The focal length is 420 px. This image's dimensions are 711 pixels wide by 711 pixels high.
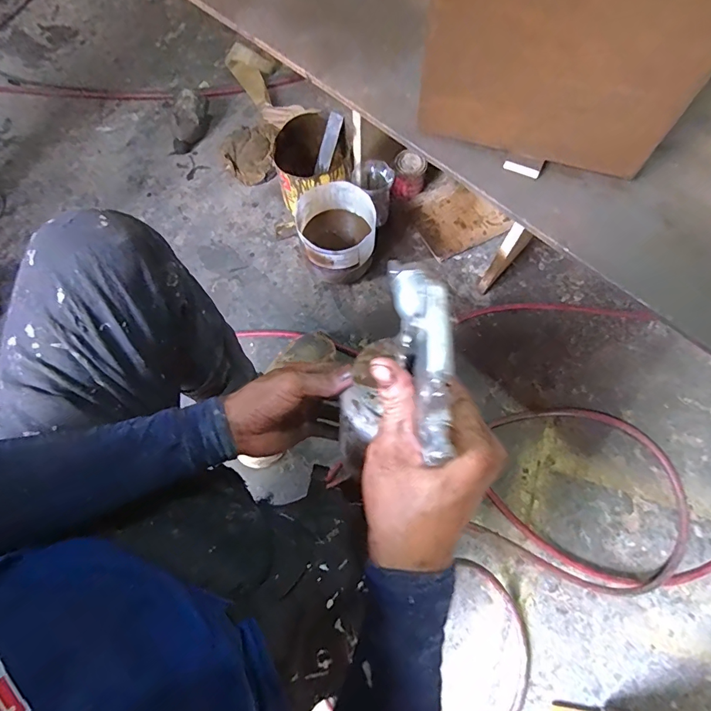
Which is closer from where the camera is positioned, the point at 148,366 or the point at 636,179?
the point at 148,366

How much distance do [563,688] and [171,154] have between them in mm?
1350

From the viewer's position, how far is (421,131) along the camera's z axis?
0.494 metres

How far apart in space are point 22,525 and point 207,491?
0.157 meters

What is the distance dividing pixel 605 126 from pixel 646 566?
71.3 cm

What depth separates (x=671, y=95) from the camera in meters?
0.379

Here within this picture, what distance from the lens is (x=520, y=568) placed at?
0.732 metres

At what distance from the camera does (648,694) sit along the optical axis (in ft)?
2.235

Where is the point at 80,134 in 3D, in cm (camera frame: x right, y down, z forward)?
(-70.0, -56.1, 106.6)

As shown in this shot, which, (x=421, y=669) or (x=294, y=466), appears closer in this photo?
(x=421, y=669)

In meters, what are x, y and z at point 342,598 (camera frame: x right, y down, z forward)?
(-0.015, 0.283, 0.488)

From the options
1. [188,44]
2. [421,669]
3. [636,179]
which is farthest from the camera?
[188,44]

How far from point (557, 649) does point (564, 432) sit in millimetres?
363

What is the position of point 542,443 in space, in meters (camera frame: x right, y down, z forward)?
(0.356, 0.167, 0.800)

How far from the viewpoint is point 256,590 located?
16.99 inches

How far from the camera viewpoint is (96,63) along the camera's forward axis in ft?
3.887

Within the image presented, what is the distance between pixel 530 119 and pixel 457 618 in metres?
0.747

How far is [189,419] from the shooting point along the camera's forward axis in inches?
14.58

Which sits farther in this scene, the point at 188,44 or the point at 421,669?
the point at 188,44

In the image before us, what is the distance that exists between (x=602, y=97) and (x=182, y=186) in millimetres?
913

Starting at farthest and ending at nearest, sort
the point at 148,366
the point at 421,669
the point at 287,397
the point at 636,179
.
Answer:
the point at 636,179 > the point at 148,366 > the point at 287,397 > the point at 421,669

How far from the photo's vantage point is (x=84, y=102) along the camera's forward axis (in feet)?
3.737

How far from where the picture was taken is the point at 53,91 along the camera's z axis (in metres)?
1.141
